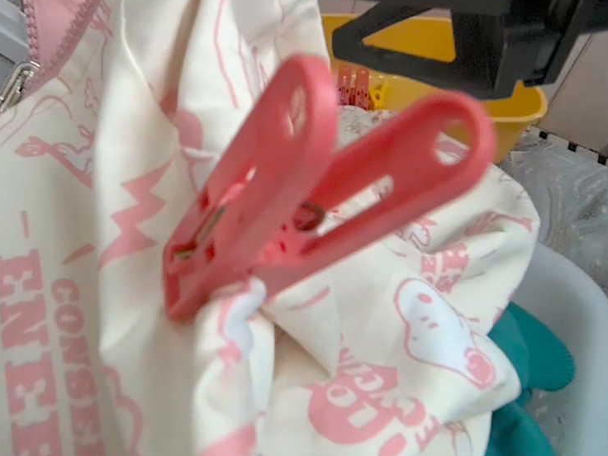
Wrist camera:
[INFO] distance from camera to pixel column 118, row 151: 110 millimetres
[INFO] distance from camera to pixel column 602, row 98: 645 millimetres
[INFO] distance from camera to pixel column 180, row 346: 89 millimetres
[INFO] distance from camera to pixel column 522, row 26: 212 millimetres
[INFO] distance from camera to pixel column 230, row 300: 84 millimetres
